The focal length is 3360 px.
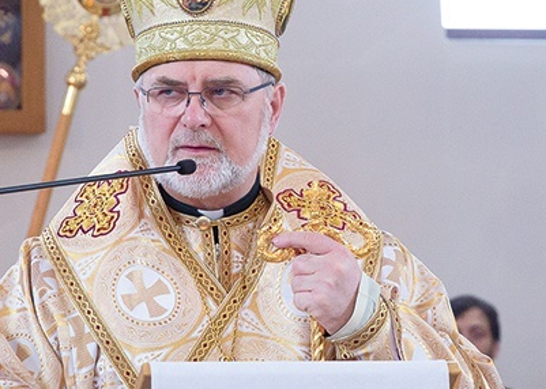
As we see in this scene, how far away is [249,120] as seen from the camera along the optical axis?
7673mm

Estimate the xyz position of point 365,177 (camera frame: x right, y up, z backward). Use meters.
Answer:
(0.41, 0.08, -14.94)

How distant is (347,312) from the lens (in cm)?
685

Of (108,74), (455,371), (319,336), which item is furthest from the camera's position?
(108,74)

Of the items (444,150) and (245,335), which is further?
(444,150)

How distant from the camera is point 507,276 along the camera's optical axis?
15.1 meters

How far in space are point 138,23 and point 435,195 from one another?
23.1 ft

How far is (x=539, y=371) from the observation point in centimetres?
1518

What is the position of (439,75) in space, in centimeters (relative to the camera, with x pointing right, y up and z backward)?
(74, 53, -1507)

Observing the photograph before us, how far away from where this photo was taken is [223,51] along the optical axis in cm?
779

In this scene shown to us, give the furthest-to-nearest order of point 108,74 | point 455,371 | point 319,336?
point 108,74, point 319,336, point 455,371

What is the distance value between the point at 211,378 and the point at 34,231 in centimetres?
671

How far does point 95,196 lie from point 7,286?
0.47 m

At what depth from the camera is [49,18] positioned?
43.1ft

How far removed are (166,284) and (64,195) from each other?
21.8 ft

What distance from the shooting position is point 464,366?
751 cm

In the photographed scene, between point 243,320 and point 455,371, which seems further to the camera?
point 243,320

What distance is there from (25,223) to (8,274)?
656 centimetres

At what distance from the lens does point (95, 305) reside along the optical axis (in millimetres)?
7677

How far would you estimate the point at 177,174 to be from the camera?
7.63 m

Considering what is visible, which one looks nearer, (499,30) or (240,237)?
(240,237)

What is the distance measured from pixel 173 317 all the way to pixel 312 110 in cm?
727

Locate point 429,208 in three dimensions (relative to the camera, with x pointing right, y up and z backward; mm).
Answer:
(700, -64, -15038)
